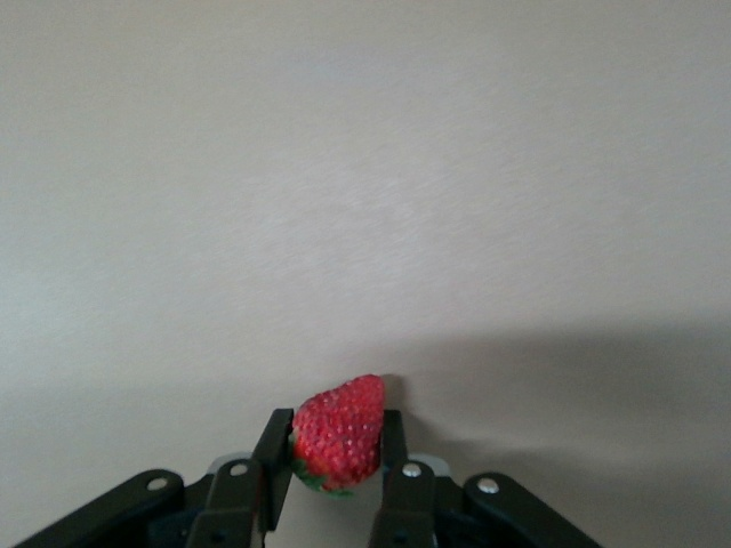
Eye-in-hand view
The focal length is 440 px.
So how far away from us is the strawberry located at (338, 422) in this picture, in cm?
13.2
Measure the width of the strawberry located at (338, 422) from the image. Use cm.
2.6
